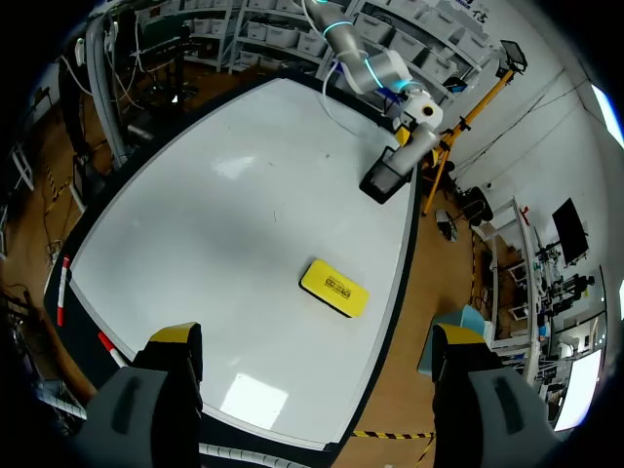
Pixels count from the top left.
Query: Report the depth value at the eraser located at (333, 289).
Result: 31.5 centimeters.
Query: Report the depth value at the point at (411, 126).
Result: 35.9 centimeters.
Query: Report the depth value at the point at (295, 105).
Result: 52.4 centimeters.
